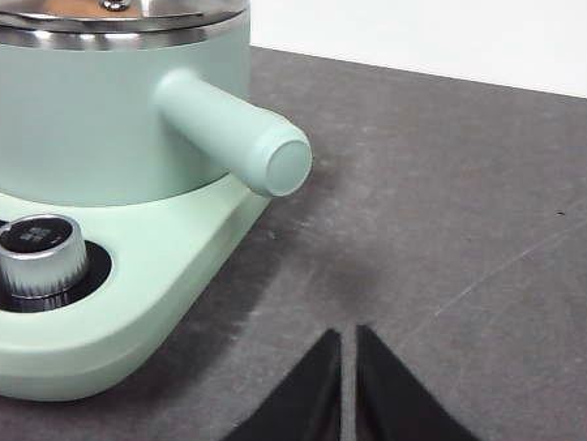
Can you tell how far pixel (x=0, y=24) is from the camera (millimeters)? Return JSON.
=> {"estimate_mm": 259}
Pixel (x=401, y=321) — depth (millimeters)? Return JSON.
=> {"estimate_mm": 324}
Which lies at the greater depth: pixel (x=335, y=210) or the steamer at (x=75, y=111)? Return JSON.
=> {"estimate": "pixel (x=335, y=210)"}
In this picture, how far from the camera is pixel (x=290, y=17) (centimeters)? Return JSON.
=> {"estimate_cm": 72.1}
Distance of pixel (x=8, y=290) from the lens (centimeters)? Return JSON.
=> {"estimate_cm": 24.5}
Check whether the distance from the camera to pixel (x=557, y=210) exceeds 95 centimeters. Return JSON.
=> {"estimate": false}
